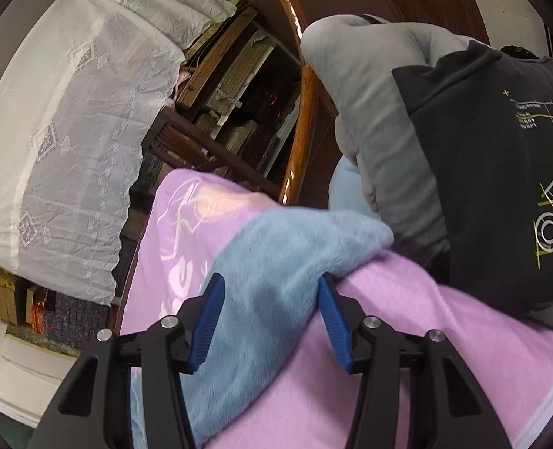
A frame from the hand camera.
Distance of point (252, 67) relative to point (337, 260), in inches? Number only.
48.6
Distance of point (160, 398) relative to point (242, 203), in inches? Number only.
7.9
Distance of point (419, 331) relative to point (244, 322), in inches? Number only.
4.0
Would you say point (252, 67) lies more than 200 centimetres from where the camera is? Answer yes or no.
no
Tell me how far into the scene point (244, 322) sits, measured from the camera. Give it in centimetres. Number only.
13.4
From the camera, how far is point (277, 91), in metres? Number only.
1.256
